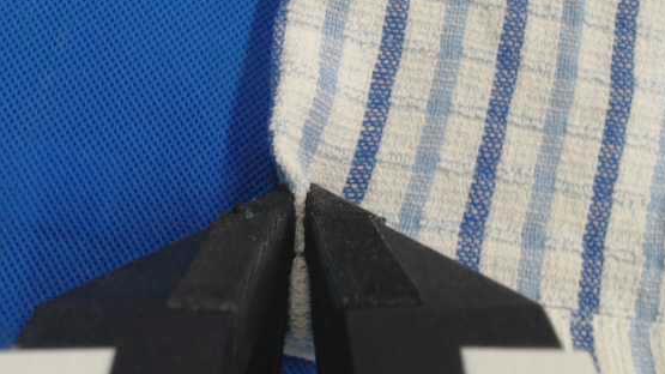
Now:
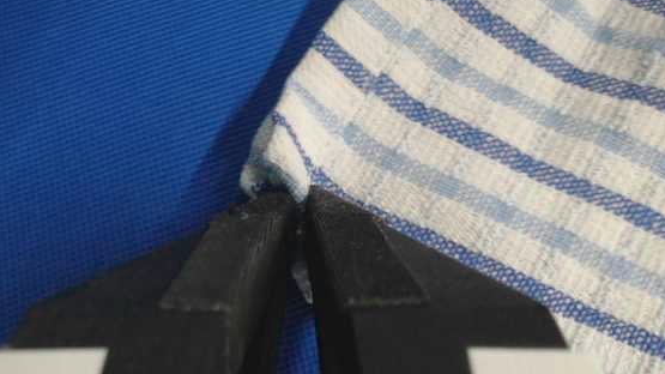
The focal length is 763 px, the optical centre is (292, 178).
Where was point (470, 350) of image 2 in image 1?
on the gripper
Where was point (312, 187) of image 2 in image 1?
moved
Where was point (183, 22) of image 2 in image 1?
out of view
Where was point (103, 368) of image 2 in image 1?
on the gripper
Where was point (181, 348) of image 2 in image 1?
on the gripper
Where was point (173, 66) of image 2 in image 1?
out of view
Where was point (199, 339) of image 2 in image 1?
on the gripper
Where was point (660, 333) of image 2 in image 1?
out of view
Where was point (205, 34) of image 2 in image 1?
out of view
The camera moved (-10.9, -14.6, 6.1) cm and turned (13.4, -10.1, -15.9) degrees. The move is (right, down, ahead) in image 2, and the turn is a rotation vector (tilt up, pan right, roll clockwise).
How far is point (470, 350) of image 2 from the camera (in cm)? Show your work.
Match in image 1: it moves with the camera, so can't triangulate
Depth ≈ 8.2 cm
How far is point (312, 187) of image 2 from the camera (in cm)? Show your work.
Match in image 1: it moved, so can't triangulate
Depth ≈ 15.9 cm
